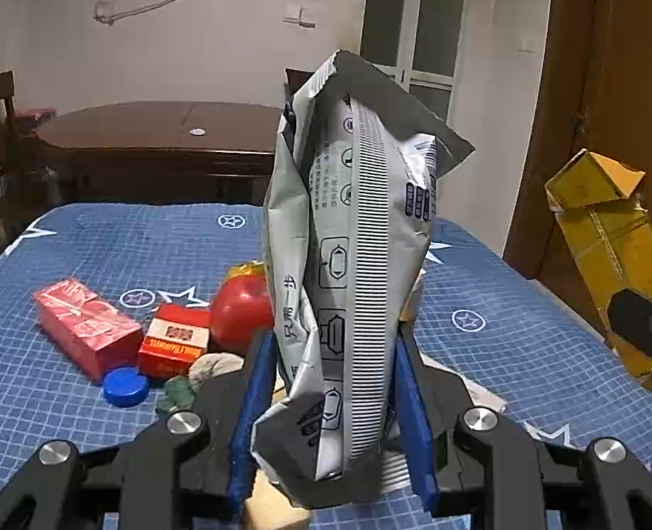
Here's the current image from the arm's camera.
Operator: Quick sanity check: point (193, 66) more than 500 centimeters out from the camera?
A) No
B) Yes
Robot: A
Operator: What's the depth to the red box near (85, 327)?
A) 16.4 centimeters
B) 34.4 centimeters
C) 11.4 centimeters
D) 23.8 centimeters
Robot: B
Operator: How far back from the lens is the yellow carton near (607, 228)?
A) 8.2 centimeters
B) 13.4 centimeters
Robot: B
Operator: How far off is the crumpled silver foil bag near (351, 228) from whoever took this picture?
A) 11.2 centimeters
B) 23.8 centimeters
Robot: A
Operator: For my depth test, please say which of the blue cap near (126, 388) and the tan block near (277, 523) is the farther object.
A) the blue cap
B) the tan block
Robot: A
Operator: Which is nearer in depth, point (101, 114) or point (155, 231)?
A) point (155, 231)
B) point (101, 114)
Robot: A
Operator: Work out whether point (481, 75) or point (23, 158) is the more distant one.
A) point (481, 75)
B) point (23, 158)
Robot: A
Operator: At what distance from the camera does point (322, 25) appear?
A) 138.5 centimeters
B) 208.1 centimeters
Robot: B
